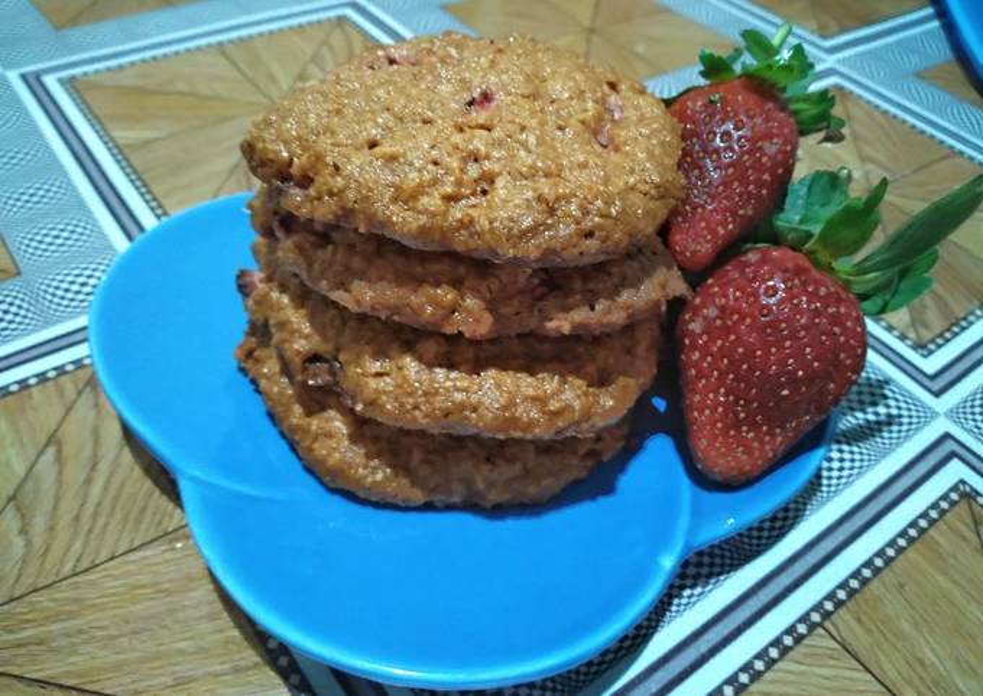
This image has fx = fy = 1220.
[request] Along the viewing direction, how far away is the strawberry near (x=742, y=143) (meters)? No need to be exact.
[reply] Roughly 0.22m from the viewpoint.
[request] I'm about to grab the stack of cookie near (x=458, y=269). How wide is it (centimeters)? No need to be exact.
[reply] I'd estimate 7cm.
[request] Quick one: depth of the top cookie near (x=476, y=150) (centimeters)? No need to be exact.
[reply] 20cm from the camera.
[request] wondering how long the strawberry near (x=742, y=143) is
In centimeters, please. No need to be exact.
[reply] Roughly 5cm at its longest.
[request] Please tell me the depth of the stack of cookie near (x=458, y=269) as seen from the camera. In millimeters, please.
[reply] It's 198mm away.
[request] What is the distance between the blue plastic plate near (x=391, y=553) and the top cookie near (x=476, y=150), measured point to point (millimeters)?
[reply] 69mm or so.
